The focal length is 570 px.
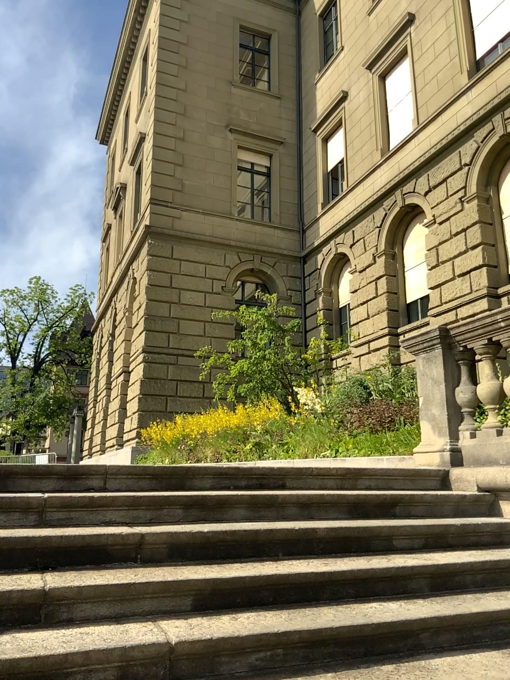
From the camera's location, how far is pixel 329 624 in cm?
217

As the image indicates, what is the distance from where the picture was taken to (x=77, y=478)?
3062mm

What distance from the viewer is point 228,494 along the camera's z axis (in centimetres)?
312

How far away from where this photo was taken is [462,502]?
11.8 ft

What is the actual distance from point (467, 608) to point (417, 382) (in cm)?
249

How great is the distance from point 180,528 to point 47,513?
0.64 meters

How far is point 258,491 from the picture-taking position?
10.6 ft

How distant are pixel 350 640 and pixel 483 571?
39.1 inches

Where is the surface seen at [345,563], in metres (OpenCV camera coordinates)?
(0.44, 1.10, 2.70)

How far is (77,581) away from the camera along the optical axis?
2188 millimetres

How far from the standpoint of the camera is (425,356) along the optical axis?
4.62 metres

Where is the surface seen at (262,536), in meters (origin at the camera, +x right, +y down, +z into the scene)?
(0.04, 1.01, 2.80)

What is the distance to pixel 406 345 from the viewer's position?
15.8ft

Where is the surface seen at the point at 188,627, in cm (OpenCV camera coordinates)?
(-24, 107, 206)

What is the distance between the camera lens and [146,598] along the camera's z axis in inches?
86.3

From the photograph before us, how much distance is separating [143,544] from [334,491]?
131 cm
